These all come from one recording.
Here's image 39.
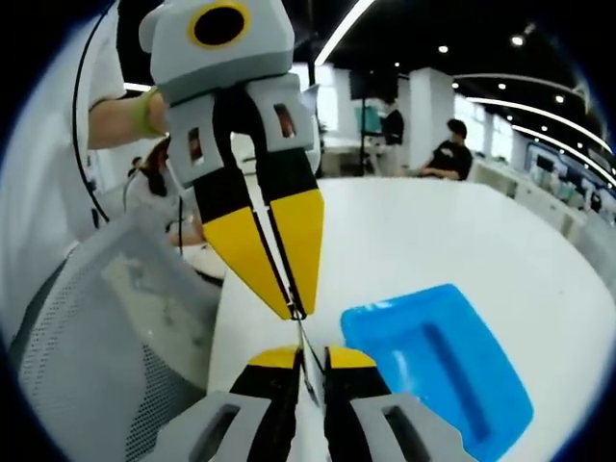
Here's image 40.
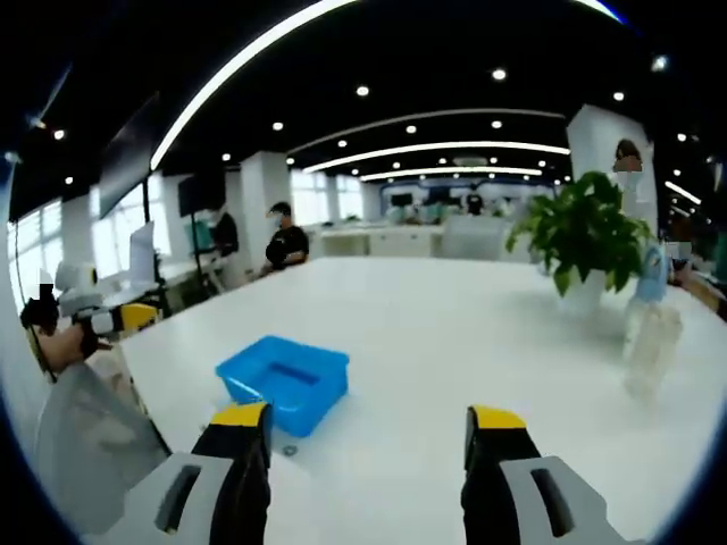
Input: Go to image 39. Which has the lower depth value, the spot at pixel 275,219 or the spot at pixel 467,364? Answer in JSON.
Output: {"result": "spot at pixel 275,219"}
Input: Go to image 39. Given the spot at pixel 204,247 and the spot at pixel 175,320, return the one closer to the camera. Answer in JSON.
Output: {"result": "spot at pixel 175,320"}
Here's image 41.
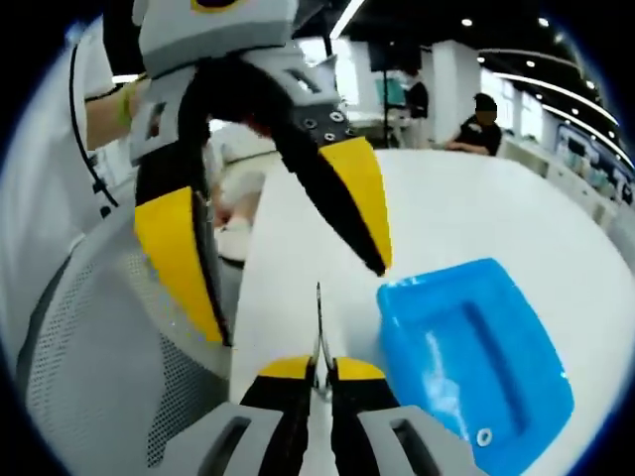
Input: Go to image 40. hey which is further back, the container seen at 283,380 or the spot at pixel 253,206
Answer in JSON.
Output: {"result": "spot at pixel 253,206"}
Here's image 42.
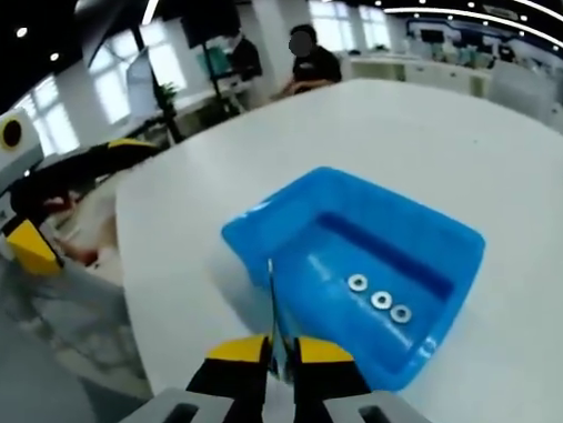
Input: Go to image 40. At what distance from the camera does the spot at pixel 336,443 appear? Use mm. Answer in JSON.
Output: {"result_mm": 231}
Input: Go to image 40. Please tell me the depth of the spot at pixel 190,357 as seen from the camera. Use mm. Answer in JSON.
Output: {"result_mm": 405}
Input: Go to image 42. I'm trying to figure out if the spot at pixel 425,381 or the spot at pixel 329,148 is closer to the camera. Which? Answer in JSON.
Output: {"result": "spot at pixel 425,381"}
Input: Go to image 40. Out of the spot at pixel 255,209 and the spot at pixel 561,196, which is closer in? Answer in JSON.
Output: {"result": "spot at pixel 561,196"}
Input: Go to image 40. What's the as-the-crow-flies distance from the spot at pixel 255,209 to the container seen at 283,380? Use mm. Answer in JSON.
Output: {"result_mm": 3900}
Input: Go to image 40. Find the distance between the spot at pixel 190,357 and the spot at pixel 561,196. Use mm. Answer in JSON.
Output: {"result_mm": 903}
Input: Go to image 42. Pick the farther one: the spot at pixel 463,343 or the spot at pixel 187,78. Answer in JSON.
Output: {"result": "spot at pixel 187,78"}
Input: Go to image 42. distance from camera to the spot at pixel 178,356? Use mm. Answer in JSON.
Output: {"result_mm": 153}
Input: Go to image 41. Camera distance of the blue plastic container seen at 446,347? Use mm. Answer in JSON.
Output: {"result_mm": 143}
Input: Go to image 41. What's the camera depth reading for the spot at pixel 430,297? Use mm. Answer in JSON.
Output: {"result_mm": 153}
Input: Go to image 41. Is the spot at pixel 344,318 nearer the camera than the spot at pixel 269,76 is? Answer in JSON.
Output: {"result": false}
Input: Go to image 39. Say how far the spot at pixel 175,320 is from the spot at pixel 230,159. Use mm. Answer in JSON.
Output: {"result_mm": 192}
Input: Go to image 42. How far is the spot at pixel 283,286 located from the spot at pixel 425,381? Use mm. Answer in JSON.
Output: {"result_mm": 138}
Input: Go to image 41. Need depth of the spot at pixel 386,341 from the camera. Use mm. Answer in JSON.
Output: {"result_mm": 143}
